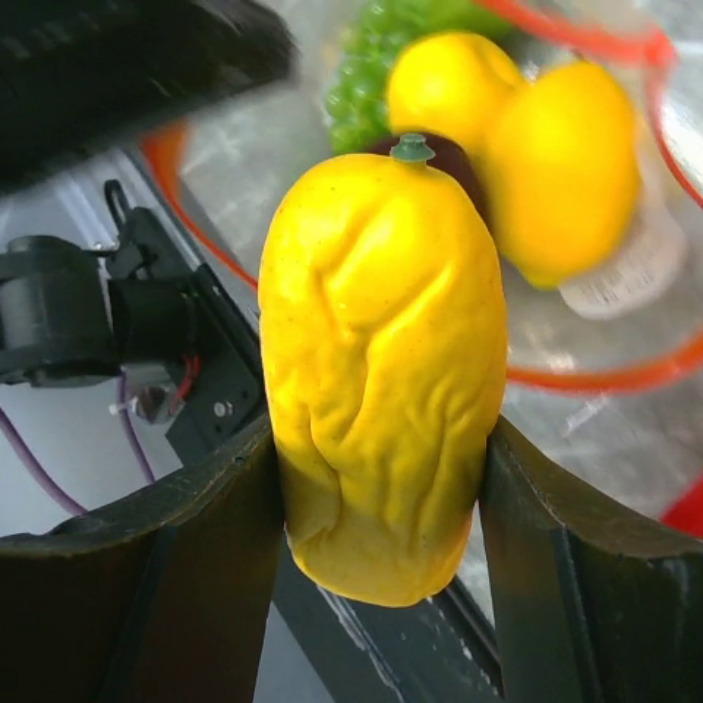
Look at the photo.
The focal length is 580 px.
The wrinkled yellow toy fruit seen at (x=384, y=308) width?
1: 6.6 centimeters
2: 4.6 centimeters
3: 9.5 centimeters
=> 2: 4.6 centimeters
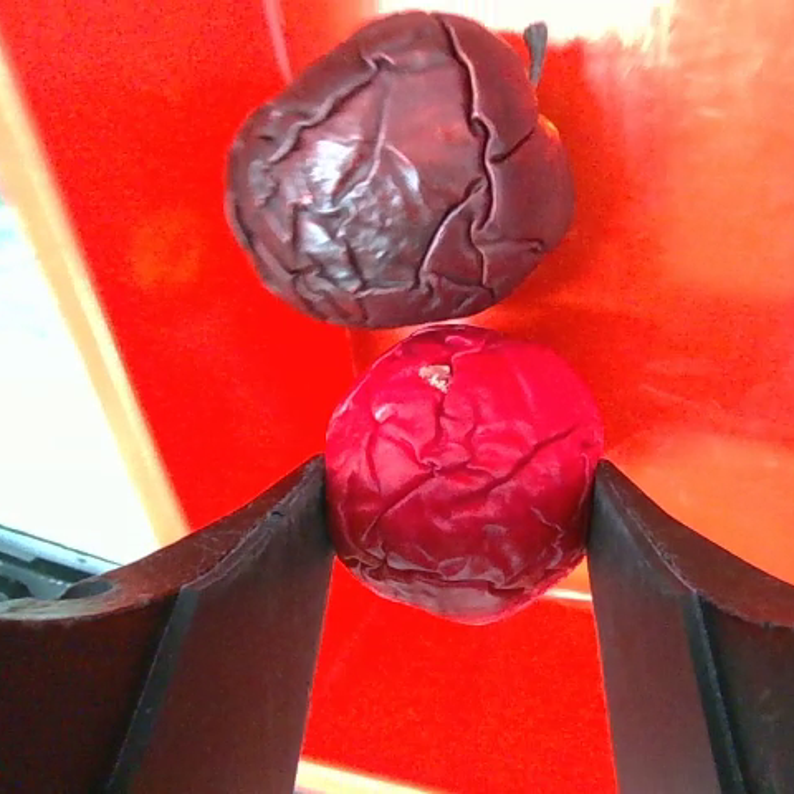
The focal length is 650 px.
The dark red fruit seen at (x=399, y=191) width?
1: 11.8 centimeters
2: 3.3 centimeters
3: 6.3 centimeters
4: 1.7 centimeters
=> 3: 6.3 centimeters
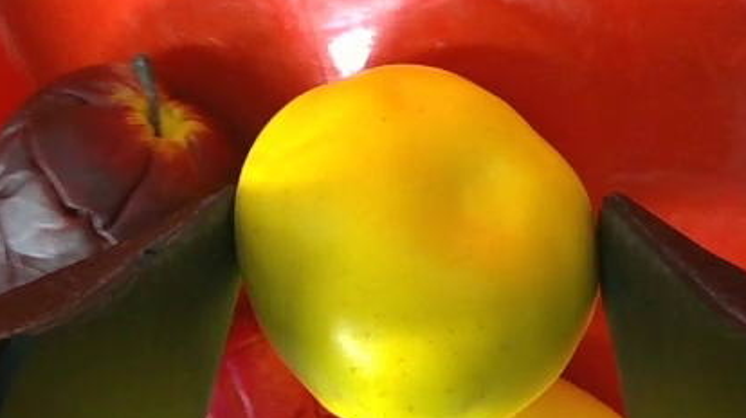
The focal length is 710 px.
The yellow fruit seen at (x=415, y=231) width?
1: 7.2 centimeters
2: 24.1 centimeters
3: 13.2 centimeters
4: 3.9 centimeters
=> 1: 7.2 centimeters
